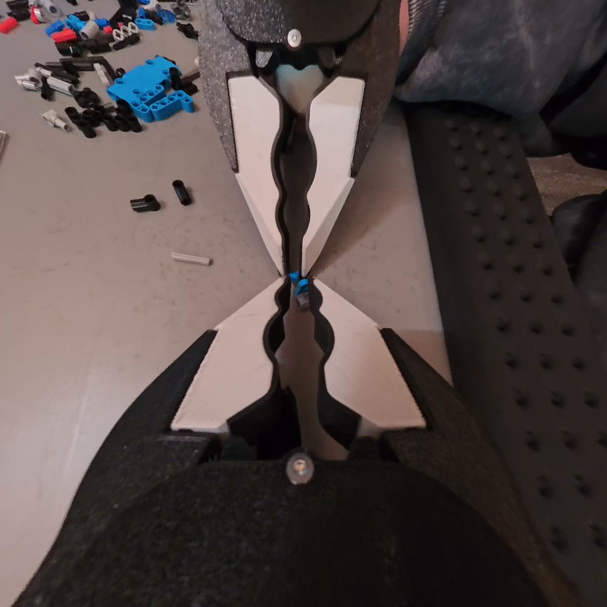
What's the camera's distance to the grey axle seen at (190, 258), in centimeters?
Approximately 16 centimeters
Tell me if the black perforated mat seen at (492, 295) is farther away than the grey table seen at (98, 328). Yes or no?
Yes
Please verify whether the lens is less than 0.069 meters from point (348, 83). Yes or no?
No
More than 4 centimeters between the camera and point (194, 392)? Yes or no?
Yes
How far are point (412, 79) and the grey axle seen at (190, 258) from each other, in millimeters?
Approximately 230 millimeters
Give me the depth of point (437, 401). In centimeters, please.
Approximately 7 centimeters
